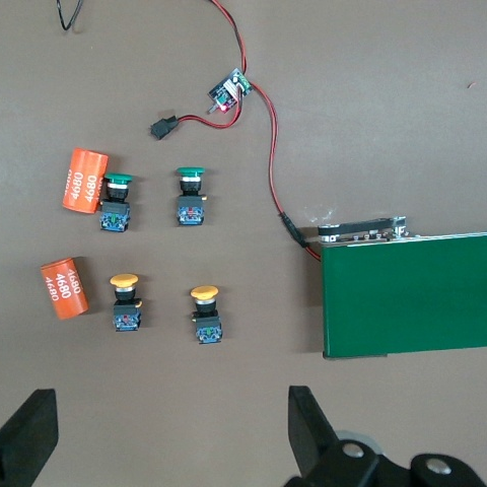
If the black connector at (163, 126) and the orange cylinder at (62, 281) were accidentally swapped, on which side of the black connector at (163, 126) would the orange cylinder at (62, 281) then be, left or right? Answer in JSON.
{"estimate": "right"}
When adding a border on one side to centre the black connector at (163, 126), which side gets the border, right or left? Answer in JSON.
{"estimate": "left"}
